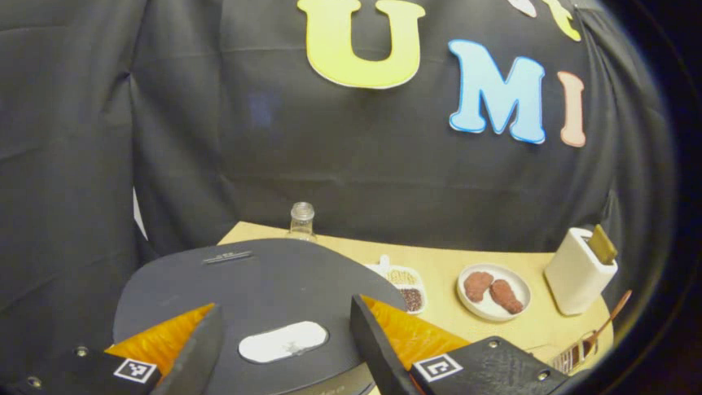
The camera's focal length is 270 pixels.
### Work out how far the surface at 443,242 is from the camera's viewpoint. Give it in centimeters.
84.7 cm

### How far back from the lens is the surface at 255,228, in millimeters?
747 mm

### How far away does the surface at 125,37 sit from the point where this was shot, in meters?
0.399 m

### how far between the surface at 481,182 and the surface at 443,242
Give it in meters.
0.259 m

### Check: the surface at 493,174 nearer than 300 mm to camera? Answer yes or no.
no

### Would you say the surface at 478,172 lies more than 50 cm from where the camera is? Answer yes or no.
yes

